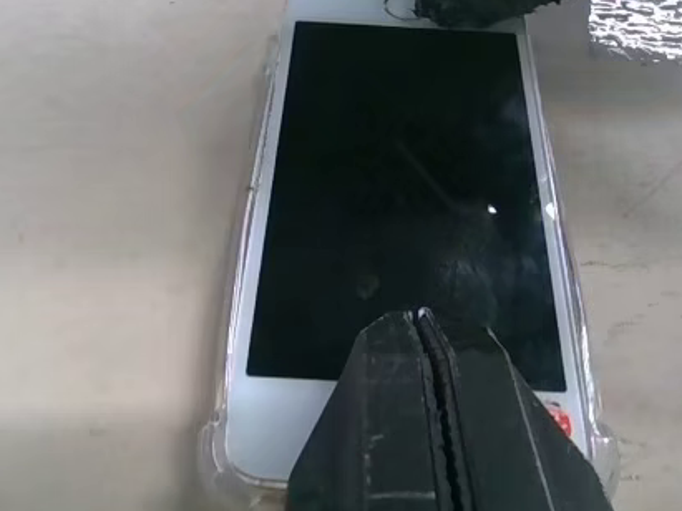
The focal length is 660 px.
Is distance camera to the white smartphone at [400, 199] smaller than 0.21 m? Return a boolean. true
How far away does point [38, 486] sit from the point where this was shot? 0.098 m
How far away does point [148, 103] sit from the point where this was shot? 0.157 m
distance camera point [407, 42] 0.152 m
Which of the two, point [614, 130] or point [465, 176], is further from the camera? point [614, 130]
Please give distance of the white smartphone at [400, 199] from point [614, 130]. 0.061 m
